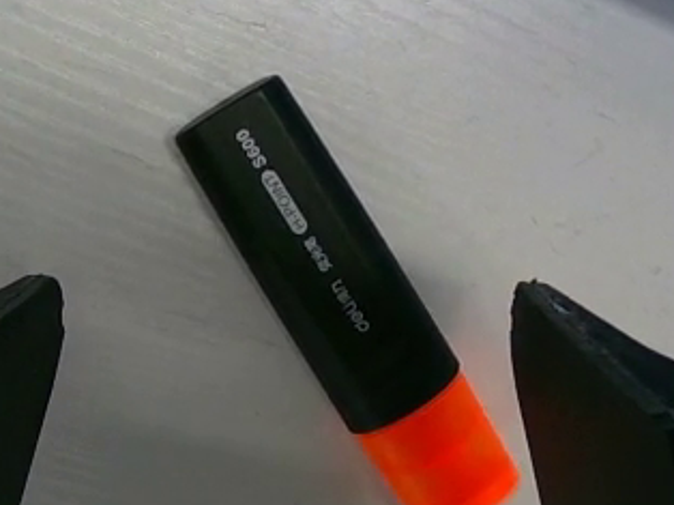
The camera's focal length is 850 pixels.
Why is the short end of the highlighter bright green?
It isn't green; the short end of the highlighter is bright orange.
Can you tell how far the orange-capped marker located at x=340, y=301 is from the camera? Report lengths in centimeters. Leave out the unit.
16.8
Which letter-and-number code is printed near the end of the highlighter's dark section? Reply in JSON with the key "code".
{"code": "S600"}
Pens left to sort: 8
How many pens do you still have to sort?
You told me there are 8 pens left to sort.
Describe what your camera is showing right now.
A highlighter lies diagonally on a pale surface, with dark gripper fingers at the left and right edges of the view.
